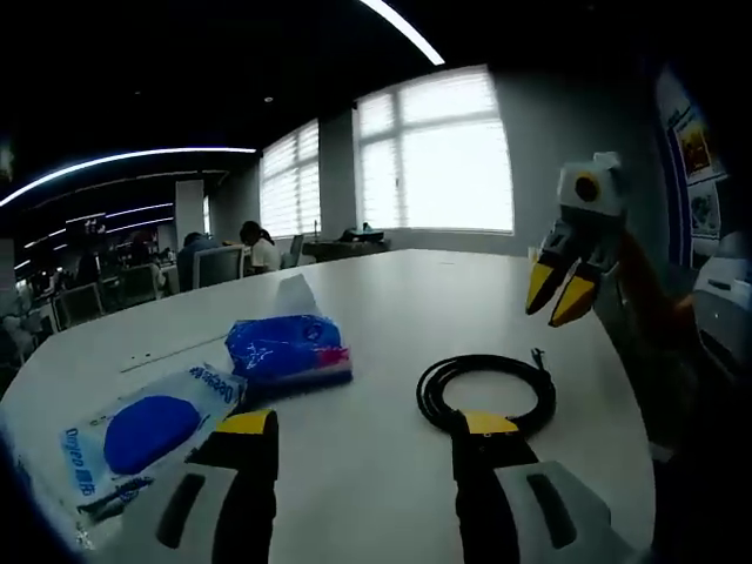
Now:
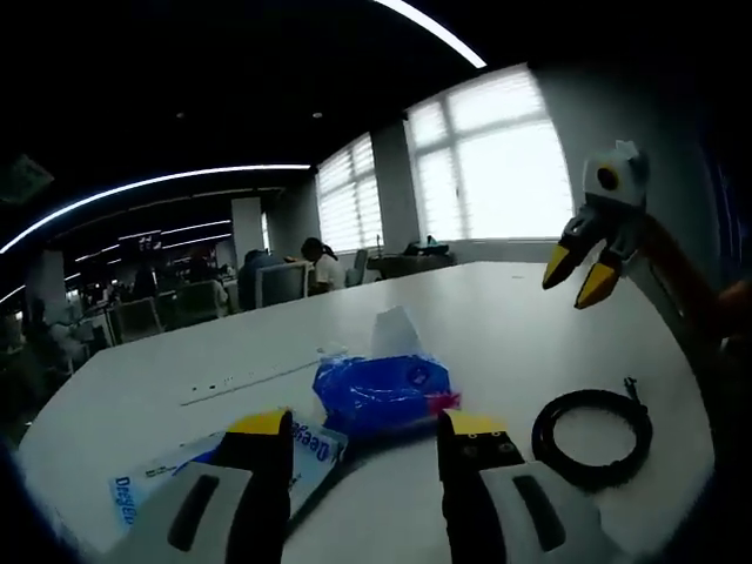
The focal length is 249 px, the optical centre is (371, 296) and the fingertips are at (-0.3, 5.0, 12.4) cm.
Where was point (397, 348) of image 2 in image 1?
[295, 309]
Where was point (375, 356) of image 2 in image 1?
[274, 315]
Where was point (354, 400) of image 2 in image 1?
[254, 350]
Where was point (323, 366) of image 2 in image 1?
[236, 325]
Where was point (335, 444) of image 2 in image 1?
[237, 386]
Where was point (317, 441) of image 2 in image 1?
[225, 385]
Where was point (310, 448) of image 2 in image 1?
[219, 392]
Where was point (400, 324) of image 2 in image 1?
[299, 290]
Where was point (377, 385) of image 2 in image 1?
[274, 339]
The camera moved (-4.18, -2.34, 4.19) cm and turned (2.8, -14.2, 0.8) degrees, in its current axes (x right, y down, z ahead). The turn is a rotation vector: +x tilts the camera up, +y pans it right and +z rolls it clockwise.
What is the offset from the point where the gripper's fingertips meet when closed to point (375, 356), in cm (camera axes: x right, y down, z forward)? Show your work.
In image 1: (274, 315)
Lens distortion: too large to triangulate
Depth by eye ≈ 24.0 cm
Right of the camera = (x - centre x) * depth / focal length = (375 - 371) * 24.0 / 249 = 0.4 cm
Down from the camera = (y - centre y) * depth / focal length = (356 - 296) * 24.0 / 249 = 5.8 cm
From the fingertips = (right, down, depth) - fingertips = (0.4, 5.8, 24.0) - (-0.3, 5.0, 12.4) = (0.7, 0.8, 11.6) cm
Between the fingers? no
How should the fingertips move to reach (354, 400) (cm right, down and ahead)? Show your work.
In image 1: (254, 350)
Lens distortion: small
Without the rotation = (254, 350) rotated by (-2.8, 14.2, -0.8) degrees = (323, 359)
Disparity in y = 359 - 400 = -41 px
Pixels from centre = 359 - 296 = 63 px
Depth = (focal length * move down - pixels from centre * move ahead) / disparity = (249 * (-2.34) - 63 * 4.19) / (-41) = (-582.66 - 263.97) / (-41) = -846.63 / (-41) = 20.6 cm
Right of the camera ≈ -1.5 cm
Down from the camera ≈ 9.2 cm
From the fingertips = (right, down, depth) - fingertips = (-1.5, 9.2, 20.6) - (-0.3, 5.0, 12.4) = (-1.2, 4.2, 8.2) cm
Between the fingers? no
